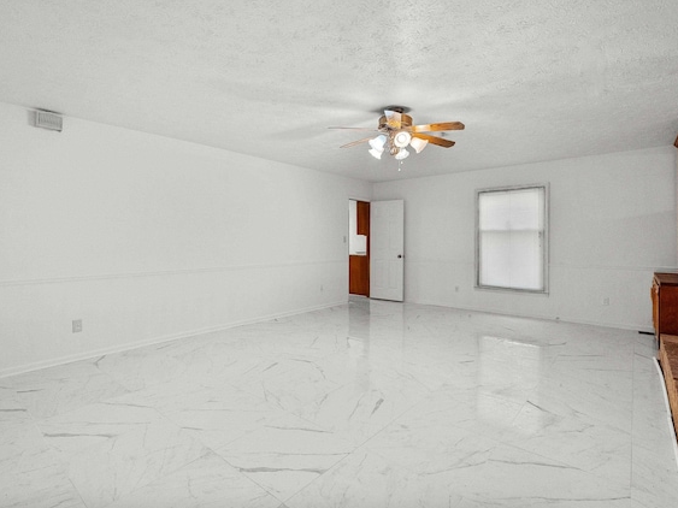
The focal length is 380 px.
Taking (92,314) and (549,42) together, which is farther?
(92,314)

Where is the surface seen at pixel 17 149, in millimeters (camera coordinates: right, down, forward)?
(-2938, -952, 3407)

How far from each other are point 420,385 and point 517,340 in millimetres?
2158

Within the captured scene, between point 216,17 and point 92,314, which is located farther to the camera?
point 92,314

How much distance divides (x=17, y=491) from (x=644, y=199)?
6879 millimetres

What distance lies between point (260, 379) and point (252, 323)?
231 cm

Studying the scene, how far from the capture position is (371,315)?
6184mm

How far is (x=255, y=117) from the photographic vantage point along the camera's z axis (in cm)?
380

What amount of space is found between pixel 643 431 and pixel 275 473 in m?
2.34

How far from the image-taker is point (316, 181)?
260 inches

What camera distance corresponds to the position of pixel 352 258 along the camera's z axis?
8635mm

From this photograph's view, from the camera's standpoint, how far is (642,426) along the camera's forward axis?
2.55 metres

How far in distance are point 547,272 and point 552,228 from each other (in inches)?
27.3

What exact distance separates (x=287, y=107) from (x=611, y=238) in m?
4.89

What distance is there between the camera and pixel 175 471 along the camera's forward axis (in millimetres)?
1999

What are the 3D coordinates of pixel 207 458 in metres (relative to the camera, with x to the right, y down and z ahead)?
(-0.74, 1.15, 2.12)

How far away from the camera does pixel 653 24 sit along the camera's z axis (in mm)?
2220

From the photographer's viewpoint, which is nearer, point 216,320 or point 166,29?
point 166,29

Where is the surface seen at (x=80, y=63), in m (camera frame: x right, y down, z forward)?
(-1.83, -1.35, 2.64)

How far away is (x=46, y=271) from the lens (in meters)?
3.59

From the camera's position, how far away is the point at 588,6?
2.05 metres

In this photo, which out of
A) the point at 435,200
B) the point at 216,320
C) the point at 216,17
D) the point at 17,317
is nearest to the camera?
the point at 216,17

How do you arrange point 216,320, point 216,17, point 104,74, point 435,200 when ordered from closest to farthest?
point 216,17
point 104,74
point 216,320
point 435,200
